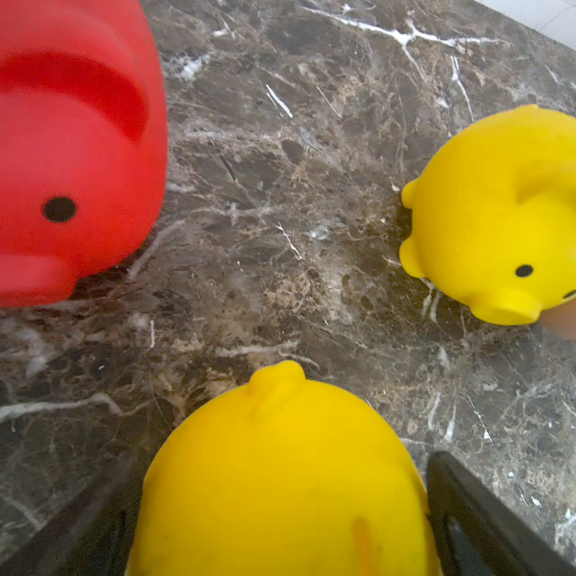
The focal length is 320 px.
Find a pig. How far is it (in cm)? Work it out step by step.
Pixel: (523, 226)
Edge pixels: (480, 120), (562, 303)
Apparent size = √((562 - 480)² + (303 - 120)²) = 201 px
True size ≈ 10.5 cm
Distance from the camera = focal length · true size / apparent size = 320 · 10.5 / 201 = 16.7 cm
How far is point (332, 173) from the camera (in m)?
0.23
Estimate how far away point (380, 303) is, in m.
0.22
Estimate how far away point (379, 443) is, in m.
0.09
